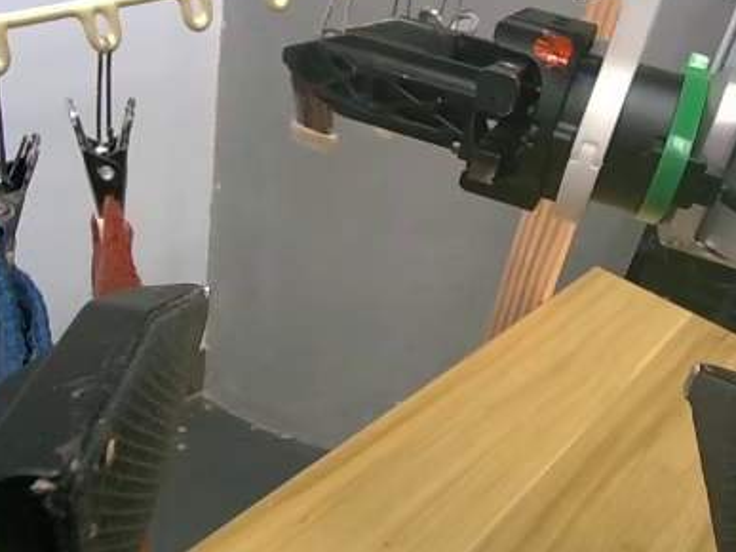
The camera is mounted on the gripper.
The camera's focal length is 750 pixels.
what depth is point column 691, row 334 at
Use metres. 0.566
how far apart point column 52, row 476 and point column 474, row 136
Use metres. 0.185
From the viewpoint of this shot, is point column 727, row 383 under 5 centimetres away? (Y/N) N
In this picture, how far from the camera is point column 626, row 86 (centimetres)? 21.8
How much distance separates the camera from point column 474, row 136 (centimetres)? 22.7
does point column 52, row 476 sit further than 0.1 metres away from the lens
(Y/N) N
